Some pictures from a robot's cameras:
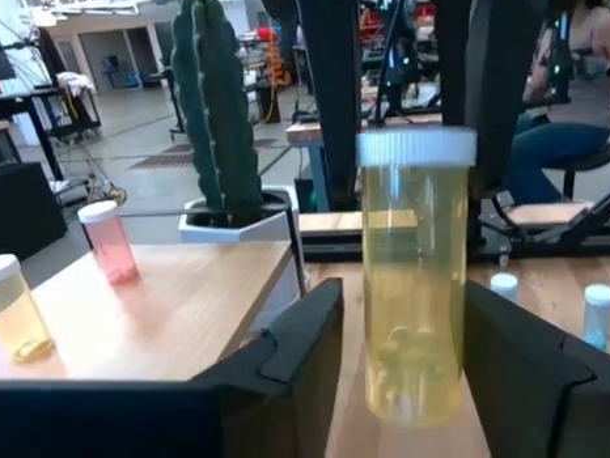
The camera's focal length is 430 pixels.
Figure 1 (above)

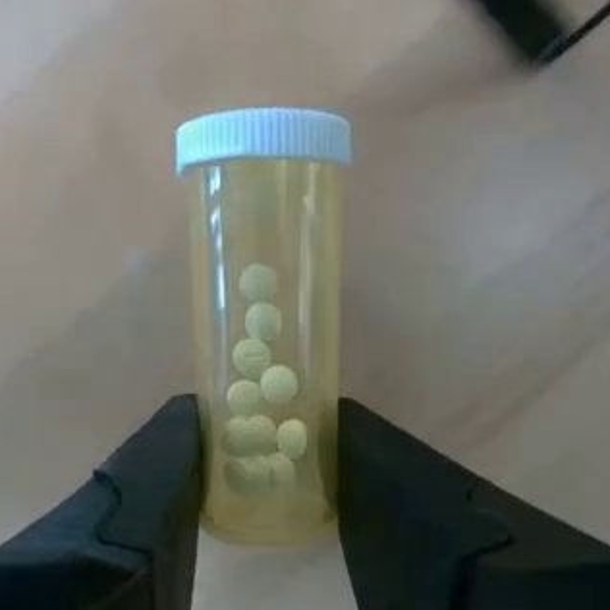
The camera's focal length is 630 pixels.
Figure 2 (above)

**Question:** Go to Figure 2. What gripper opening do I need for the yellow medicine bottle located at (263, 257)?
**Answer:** About 0.023m across.

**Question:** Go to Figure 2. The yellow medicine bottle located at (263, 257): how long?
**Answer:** It's 0.065m long.

